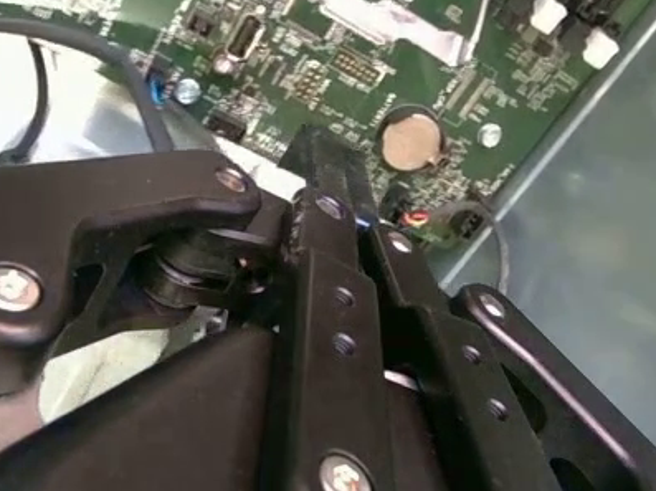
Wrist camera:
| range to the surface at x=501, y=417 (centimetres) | 8.9 |
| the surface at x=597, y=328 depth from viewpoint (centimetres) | 17.8 |
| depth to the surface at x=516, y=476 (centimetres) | 7.8 |
